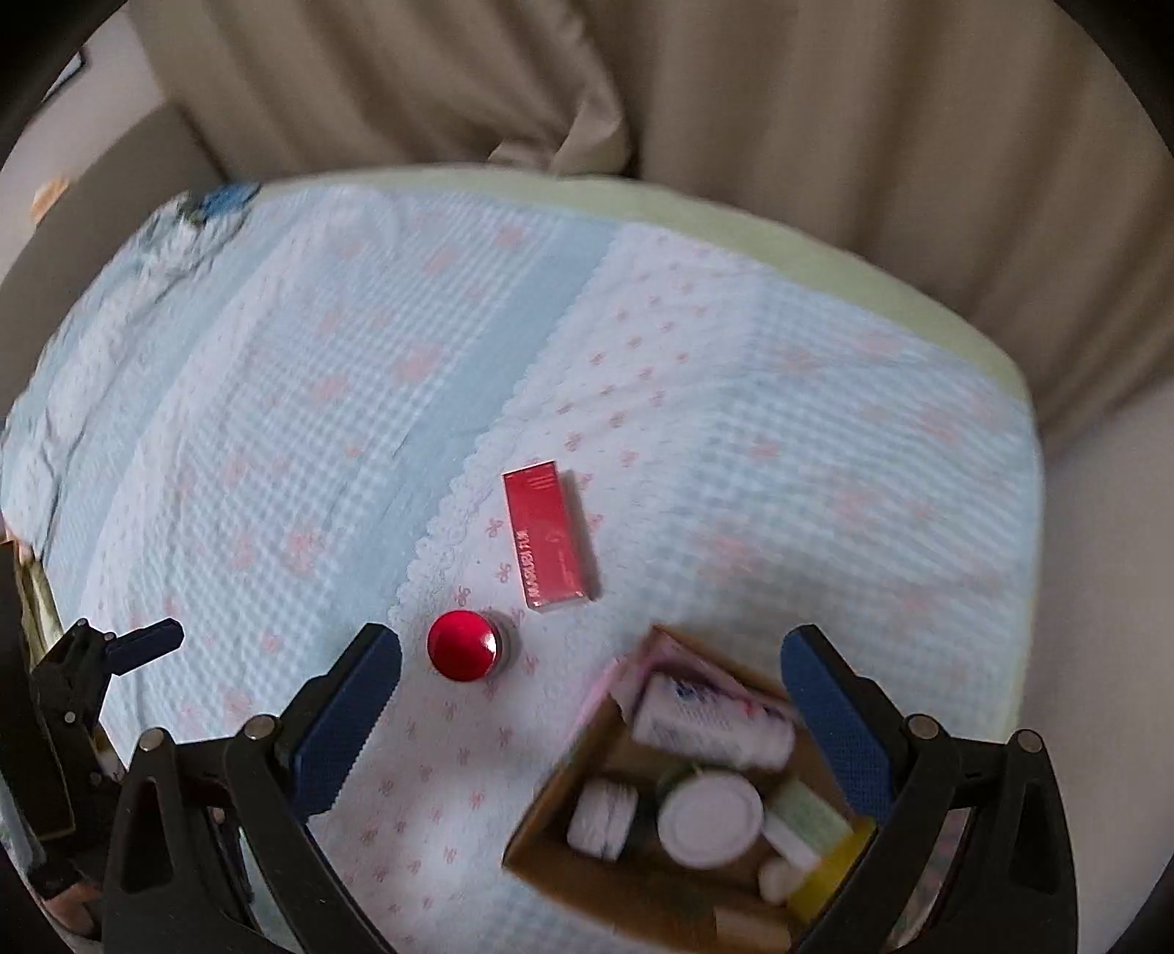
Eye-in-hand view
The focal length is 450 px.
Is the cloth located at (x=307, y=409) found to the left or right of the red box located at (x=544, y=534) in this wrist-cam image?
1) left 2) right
1
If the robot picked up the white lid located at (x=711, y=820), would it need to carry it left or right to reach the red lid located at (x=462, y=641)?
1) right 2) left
2
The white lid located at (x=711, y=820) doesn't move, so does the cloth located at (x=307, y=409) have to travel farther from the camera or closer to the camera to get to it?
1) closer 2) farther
1
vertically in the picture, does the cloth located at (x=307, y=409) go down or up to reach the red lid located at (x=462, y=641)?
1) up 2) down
2
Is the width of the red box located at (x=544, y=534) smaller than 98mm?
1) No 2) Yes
2
